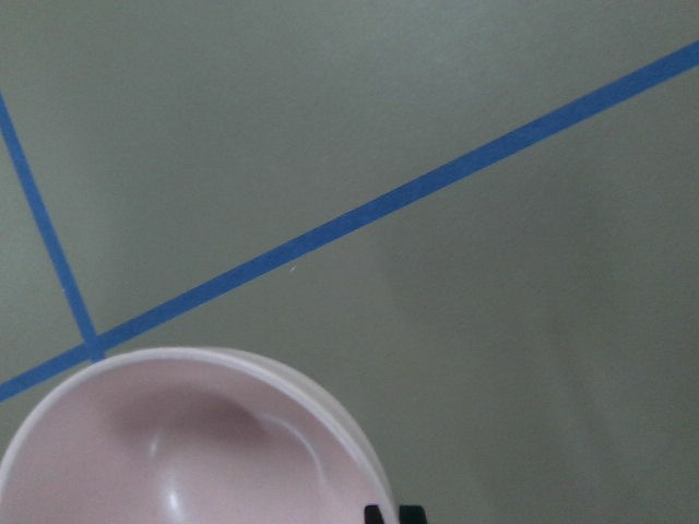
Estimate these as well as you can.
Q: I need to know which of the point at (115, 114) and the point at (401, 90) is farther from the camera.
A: the point at (115, 114)
